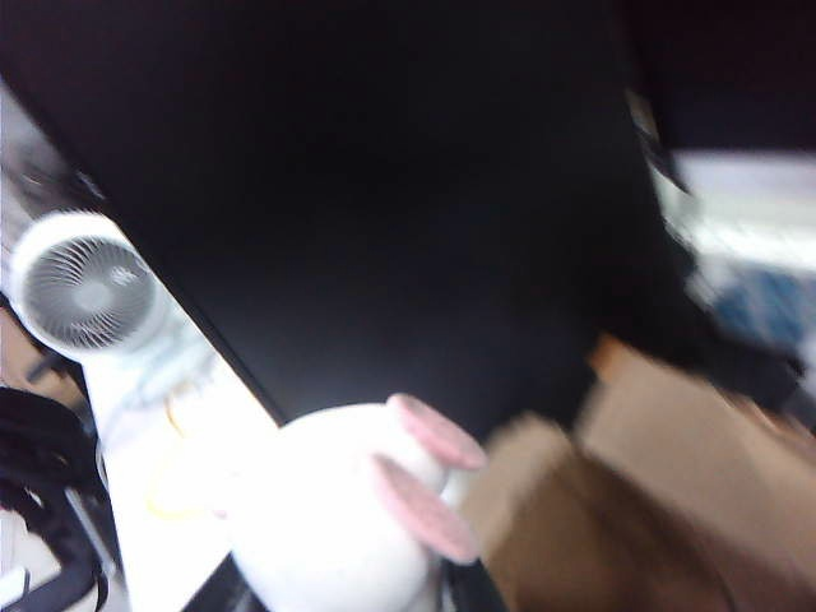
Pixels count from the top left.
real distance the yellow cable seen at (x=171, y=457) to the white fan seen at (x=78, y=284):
41 cm
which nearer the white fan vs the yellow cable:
the yellow cable
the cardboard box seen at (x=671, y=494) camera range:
26 cm
